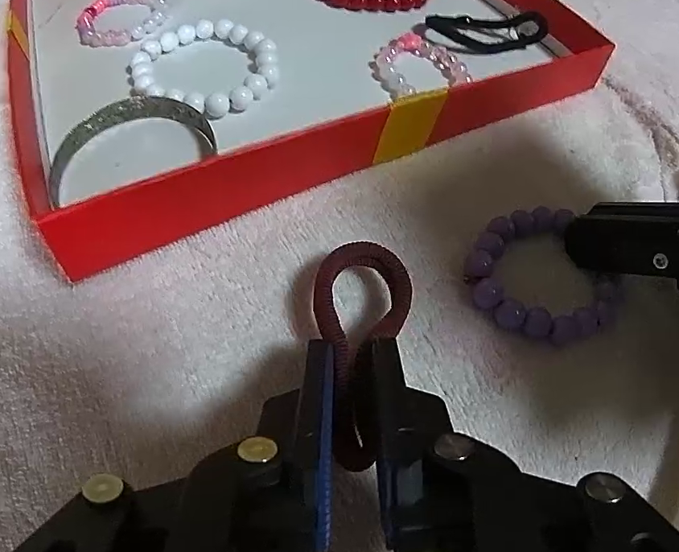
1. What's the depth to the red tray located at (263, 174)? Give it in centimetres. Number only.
14.8
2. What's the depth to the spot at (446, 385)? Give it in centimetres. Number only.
13.6
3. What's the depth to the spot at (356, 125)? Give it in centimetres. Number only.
15.1
